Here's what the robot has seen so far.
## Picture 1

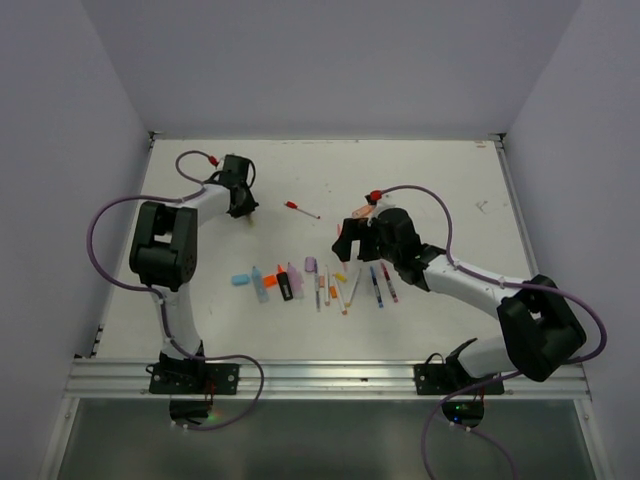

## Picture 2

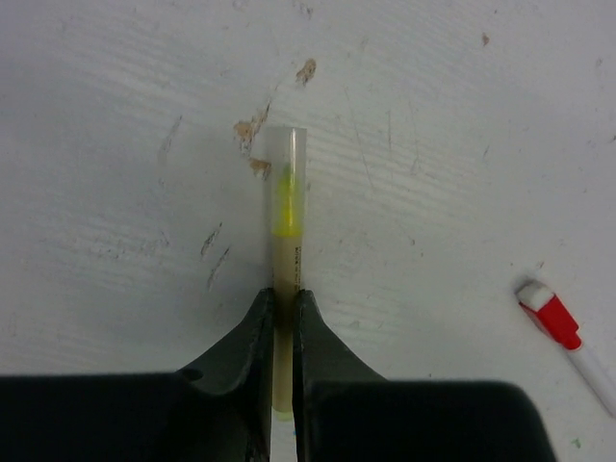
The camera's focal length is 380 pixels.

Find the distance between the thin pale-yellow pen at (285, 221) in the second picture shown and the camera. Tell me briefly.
Estimated at 13.9 cm.
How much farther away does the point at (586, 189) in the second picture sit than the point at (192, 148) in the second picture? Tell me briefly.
3.4 cm more distance.
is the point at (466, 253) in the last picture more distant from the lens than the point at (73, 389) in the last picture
Yes
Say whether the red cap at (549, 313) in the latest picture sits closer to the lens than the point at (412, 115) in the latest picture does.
No
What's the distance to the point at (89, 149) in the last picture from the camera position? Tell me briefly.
Looks like 12.6 cm.
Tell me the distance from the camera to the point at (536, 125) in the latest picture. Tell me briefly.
Roughly 15.4 cm from the viewpoint.
